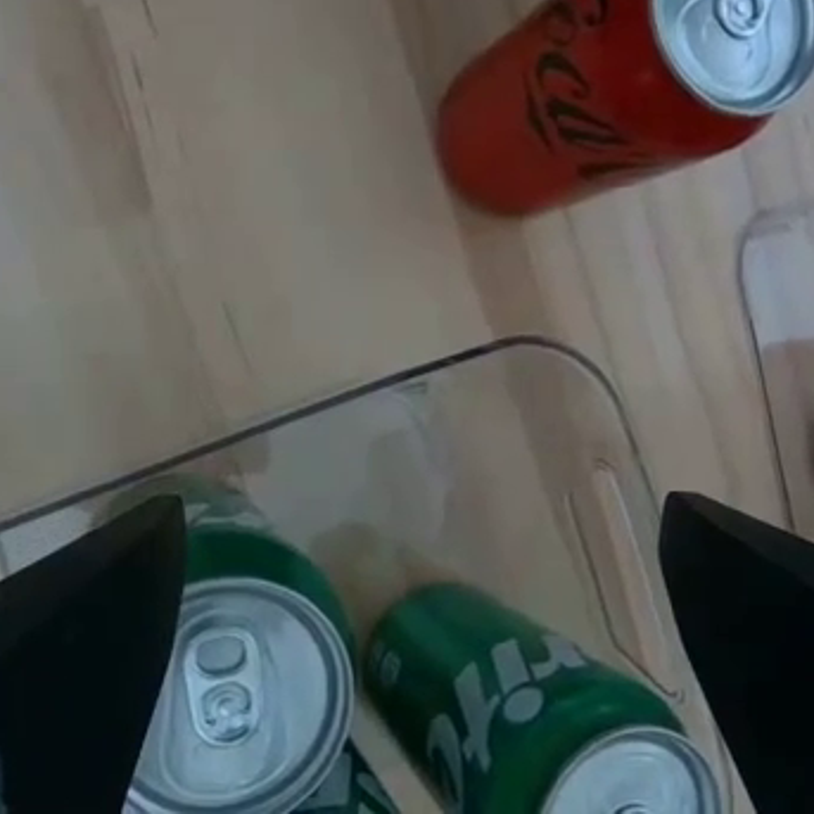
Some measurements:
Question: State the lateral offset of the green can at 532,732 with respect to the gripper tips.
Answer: Right by 39 mm

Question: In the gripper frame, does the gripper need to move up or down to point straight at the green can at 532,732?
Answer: Down

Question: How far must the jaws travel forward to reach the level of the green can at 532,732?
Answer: Roughly 56 mm

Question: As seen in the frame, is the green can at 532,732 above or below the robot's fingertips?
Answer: Below

